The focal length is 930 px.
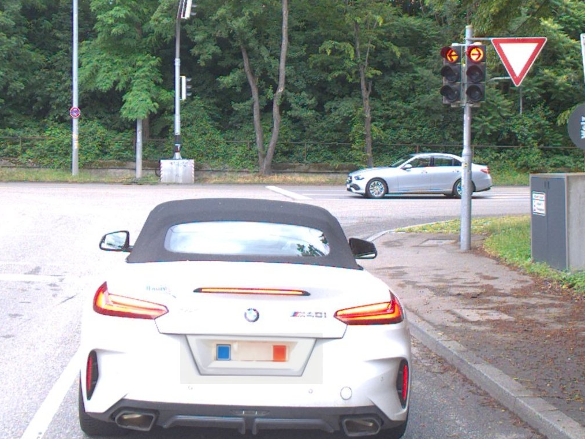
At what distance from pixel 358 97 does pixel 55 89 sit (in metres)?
13.6

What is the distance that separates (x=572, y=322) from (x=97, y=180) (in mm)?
31523

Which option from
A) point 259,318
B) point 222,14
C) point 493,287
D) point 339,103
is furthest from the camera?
point 339,103

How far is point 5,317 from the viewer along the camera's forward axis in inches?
356

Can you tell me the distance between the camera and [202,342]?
4655mm

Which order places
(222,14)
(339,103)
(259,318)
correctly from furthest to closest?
1. (339,103)
2. (222,14)
3. (259,318)

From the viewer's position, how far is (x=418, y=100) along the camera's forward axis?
138 ft

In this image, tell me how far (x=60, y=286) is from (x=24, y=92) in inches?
1332

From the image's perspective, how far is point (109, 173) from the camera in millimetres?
39771

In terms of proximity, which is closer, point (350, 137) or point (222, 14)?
point (222, 14)

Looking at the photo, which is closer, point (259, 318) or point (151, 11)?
point (259, 318)

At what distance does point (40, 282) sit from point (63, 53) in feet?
103

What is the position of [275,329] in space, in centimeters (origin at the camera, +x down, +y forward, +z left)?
(52, 464, 9)

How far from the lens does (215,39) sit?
40218 millimetres

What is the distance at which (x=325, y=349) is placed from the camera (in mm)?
4687

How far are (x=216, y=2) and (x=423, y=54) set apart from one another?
489 inches

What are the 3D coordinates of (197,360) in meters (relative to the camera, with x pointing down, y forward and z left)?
(0.66, 4.60, 0.47)

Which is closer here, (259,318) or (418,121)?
(259,318)

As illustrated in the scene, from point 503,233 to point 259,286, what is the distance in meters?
12.6

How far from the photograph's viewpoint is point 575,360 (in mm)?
7293

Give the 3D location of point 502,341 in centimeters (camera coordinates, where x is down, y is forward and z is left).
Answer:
(98, 808, -176)

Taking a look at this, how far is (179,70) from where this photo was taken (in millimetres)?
44050

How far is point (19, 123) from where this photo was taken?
41.9 m
